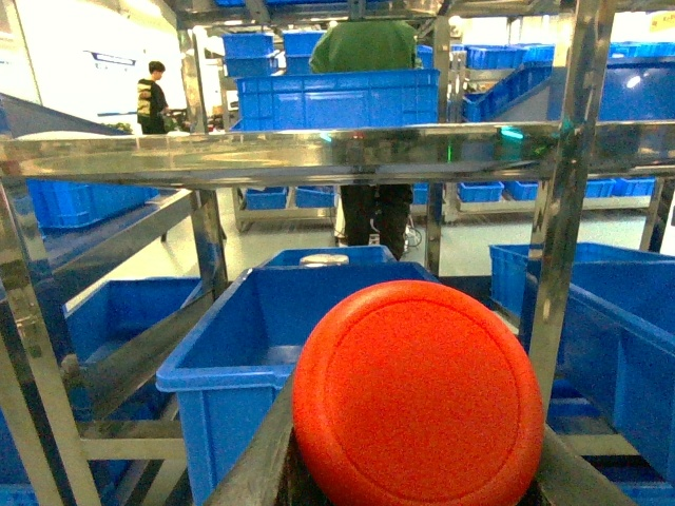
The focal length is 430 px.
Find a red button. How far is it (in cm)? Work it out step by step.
Pixel: (419, 393)
Endpoints: (292, 392), (539, 392)
Apparent span = 539 − 292 = 247 px
Physical span ≈ 3.8 cm
Distance = focal length × physical span ÷ apparent span = 430 × 3.8 ÷ 247 = 6.6 cm
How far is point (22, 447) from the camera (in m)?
0.63
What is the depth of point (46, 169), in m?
0.49
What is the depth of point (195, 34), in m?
1.07
